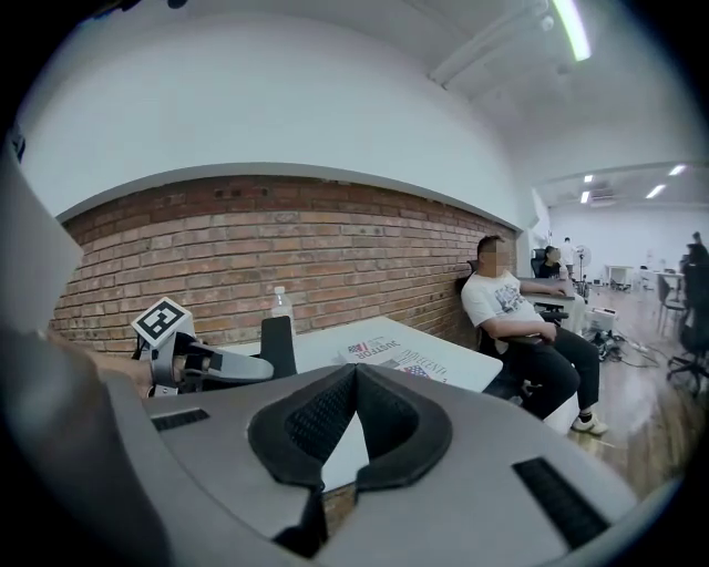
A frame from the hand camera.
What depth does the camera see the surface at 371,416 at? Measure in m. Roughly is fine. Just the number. 0.08
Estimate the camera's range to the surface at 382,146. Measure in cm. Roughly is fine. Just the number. 69
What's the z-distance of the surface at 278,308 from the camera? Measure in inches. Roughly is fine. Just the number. 21
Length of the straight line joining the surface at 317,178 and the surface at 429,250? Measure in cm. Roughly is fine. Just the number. 78
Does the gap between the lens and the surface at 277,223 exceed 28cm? Yes.
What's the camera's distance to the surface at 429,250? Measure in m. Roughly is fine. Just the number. 1.03
